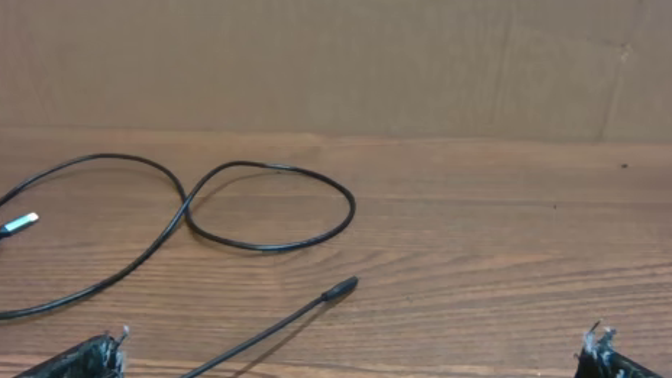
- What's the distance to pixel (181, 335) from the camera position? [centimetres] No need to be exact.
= 32
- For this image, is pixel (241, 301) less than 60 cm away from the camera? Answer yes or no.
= Yes
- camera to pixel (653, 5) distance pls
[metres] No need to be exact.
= 0.53
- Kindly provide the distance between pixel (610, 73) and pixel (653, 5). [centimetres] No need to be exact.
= 8
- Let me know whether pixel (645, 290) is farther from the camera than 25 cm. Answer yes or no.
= Yes
